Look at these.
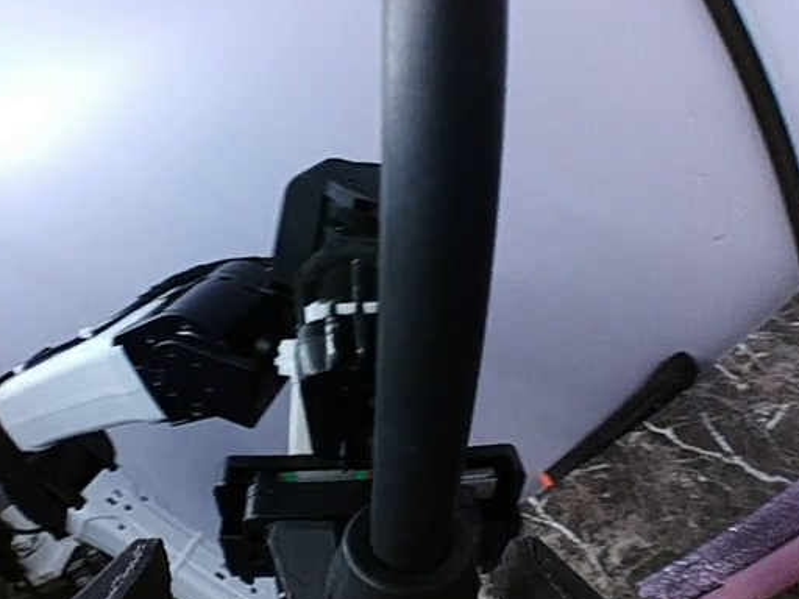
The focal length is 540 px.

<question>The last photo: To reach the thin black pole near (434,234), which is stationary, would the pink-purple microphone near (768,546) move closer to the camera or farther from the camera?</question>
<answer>Closer.</answer>
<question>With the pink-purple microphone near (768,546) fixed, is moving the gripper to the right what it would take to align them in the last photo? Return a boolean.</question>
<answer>True</answer>
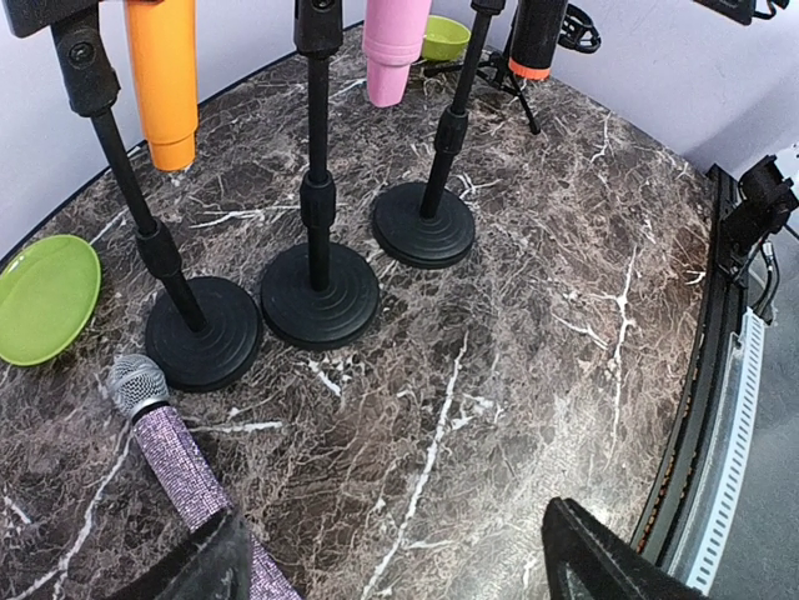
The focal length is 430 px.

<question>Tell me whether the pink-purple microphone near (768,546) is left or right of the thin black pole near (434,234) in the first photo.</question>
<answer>Right.</answer>
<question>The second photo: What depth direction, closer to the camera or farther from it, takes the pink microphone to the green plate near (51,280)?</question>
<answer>Farther.</answer>
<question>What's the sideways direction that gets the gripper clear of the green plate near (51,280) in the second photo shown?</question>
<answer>Right.</answer>
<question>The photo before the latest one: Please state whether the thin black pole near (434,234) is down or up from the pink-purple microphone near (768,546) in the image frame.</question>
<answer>Up.</answer>
